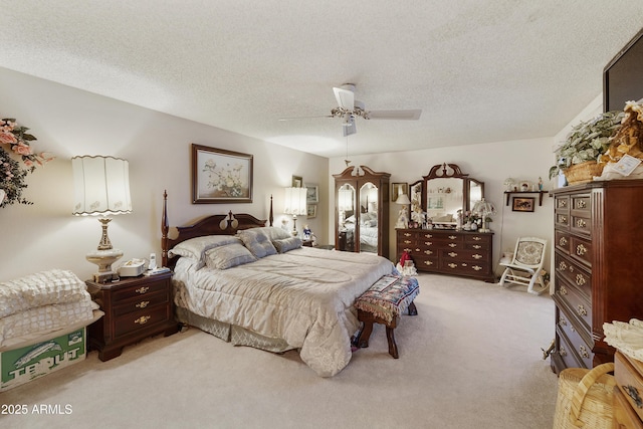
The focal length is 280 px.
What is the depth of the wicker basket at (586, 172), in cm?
156.6
